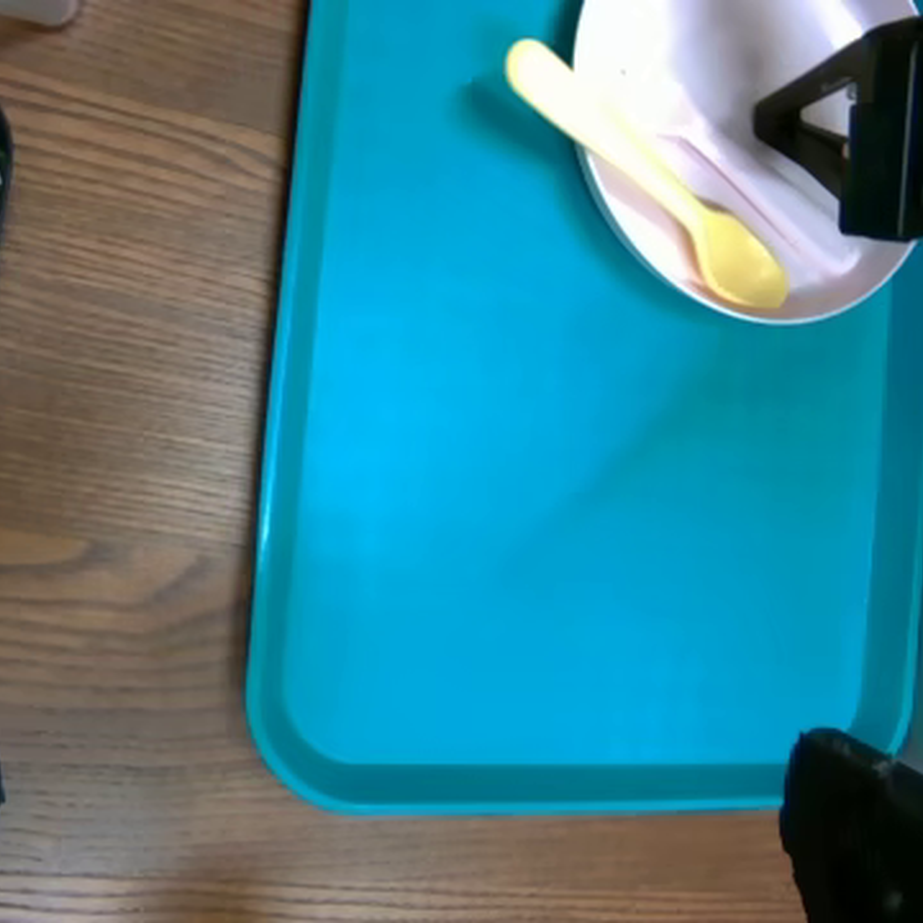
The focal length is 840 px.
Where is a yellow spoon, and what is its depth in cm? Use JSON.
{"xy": [739, 267], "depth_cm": 35.0}
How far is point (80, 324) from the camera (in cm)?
29.6
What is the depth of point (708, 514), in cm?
36.6
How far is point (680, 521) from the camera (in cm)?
36.2
